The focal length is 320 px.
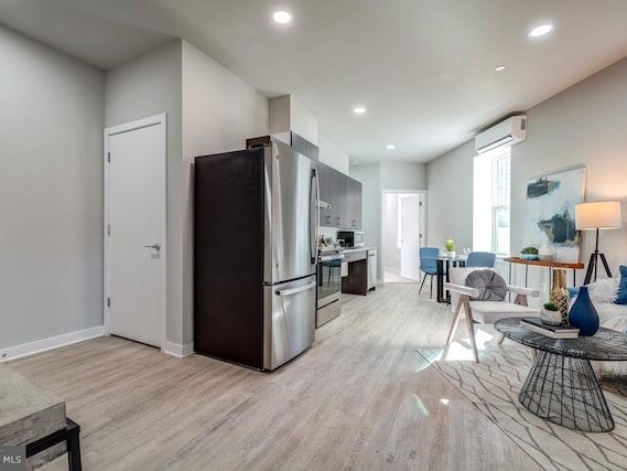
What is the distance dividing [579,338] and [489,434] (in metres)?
0.86

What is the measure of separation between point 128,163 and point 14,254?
47.7 inches

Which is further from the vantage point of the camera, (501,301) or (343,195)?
(343,195)

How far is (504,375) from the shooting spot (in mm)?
2510

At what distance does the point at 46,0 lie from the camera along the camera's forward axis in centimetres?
224

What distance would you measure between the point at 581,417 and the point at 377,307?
297cm

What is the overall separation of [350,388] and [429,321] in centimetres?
214

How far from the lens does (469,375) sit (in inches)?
98.4

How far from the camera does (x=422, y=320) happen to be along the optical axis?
409cm

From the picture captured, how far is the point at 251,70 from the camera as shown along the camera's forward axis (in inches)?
128

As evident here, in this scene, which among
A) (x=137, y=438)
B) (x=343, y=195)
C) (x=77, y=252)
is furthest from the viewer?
(x=343, y=195)

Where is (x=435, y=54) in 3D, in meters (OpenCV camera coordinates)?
(1.14, -1.70, 3.03)

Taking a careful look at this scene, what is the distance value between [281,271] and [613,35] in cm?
345

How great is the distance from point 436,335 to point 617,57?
323cm

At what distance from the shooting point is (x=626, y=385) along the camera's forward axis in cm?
242

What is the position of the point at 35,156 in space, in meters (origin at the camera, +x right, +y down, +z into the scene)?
(-2.46, -0.70, 2.72)

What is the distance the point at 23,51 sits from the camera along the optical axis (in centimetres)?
264

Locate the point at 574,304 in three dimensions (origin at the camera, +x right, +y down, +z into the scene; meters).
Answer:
(1.69, 0.45, 2.12)

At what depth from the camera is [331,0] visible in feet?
7.51

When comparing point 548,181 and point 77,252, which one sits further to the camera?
point 548,181

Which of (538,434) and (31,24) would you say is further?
(31,24)

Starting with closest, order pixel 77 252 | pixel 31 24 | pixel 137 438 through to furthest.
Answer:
pixel 137 438
pixel 31 24
pixel 77 252

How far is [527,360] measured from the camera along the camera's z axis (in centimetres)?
282
